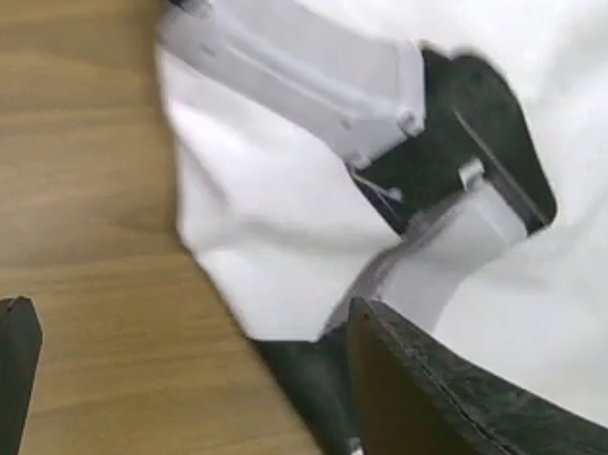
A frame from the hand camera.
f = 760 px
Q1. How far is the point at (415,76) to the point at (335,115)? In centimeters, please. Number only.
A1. 3.0

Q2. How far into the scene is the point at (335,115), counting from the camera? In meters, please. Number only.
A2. 0.273

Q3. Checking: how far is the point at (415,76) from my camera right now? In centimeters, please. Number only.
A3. 26.7

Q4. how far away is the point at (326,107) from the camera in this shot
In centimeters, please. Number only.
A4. 27.2

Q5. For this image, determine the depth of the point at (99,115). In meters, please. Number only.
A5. 0.281

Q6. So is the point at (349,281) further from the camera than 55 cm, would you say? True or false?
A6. false

